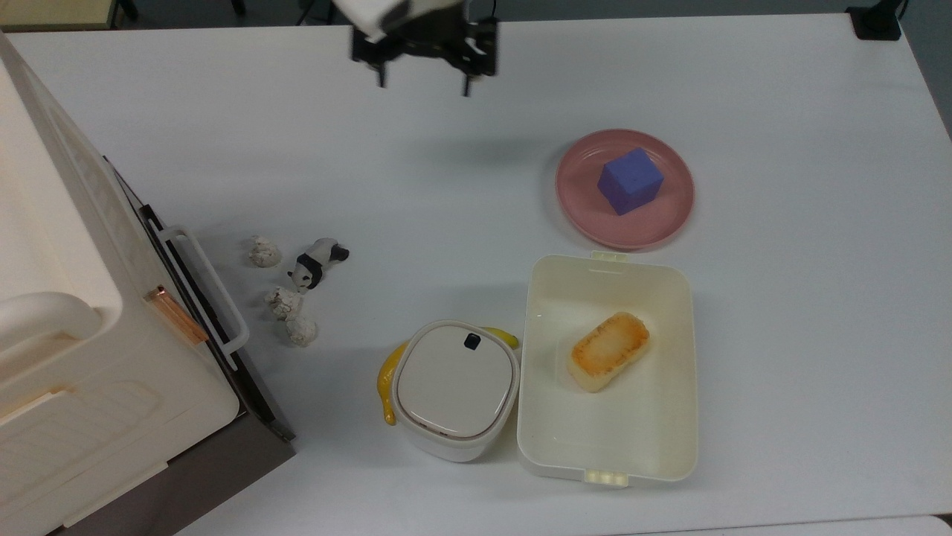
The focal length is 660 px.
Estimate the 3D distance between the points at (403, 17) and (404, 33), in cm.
2.1
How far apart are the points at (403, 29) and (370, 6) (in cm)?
7.8
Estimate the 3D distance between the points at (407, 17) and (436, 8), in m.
0.029
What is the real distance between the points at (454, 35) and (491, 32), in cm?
3.7
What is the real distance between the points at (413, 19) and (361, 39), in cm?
9.0
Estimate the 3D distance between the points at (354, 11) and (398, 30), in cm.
8.5
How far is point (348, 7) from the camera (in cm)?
52.9
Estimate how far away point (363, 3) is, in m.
0.525
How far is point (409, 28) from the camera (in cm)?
59.7
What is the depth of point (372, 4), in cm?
52.4
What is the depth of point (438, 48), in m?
0.645
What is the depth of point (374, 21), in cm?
53.6
